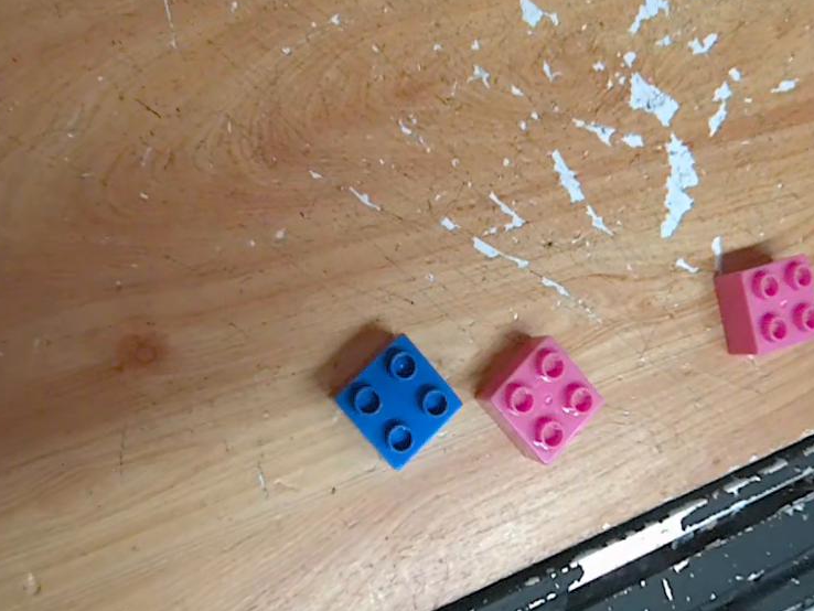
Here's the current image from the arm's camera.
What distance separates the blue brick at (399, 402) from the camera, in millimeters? About 253 mm from the camera.
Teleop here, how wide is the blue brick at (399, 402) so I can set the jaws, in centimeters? Approximately 3.2 cm.
